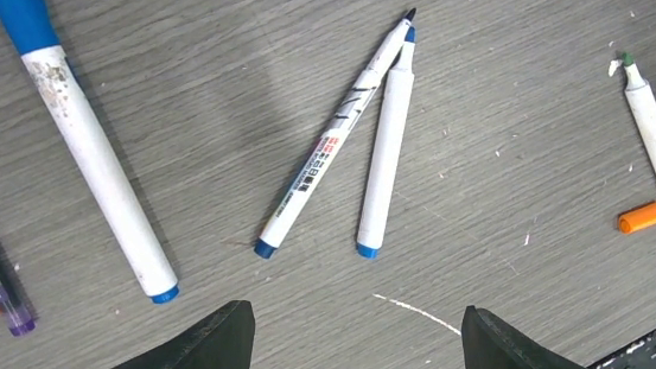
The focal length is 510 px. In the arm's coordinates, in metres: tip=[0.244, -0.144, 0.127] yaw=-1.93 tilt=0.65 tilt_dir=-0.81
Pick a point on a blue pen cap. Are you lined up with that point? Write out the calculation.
Blue pen cap: pixel (16, 2)
Going straight down, the gripper lands at: (287, 232)
Error right in the image: about -0.095 m
Error up in the image: about 0.094 m
Image right, in the arm's axes = (cos(yaw), sin(yaw)) = (cos(-1.93), sin(-1.93)) = (-0.352, -0.936)
Image up, in the arm's axes = (-sin(yaw), cos(yaw)) = (0.936, -0.352)
Move = error right * image right + error up * image up = -0.095 * (-0.352, -0.936) + 0.094 * (0.936, -0.352) = (0.121, 0.056) m
Goal = tip + move = (0.244, -0.144) + (0.121, 0.056) = (0.365, -0.088) m
Length of the move = sqrt(0.121^2 + 0.056^2) = 0.133 m
Lined up (within 0.02 m)? 0.133 >= 0.02, so no
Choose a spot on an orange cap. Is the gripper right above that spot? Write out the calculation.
Orange cap: pixel (650, 214)
Going straight down, the gripper lands at: (287, 232)
Error right in the image: about 0.224 m
Error up in the image: about -0.006 m (measured in the arm's xy plane; from this camera angle, the point appears above the landing spot)
Image right, in the arm's axes = (cos(yaw), sin(yaw)) = (cos(-1.93), sin(-1.93)) = (-0.352, -0.936)
Image up, in the arm's axes = (-sin(yaw), cos(yaw)) = (0.936, -0.352)
Move = error right * image right + error up * image up = 0.224 * (-0.352, -0.936) + (-0.006) * (0.936, -0.352) = (-0.084, -0.208) m
Goal = tip + move = (0.244, -0.144) + (-0.084, -0.208) = (0.160, -0.352) m
Length of the move = sqrt((-0.084)^2 + (-0.208)^2) = 0.224 m
Lined up (within 0.02 m)? 0.224 >= 0.02, so no
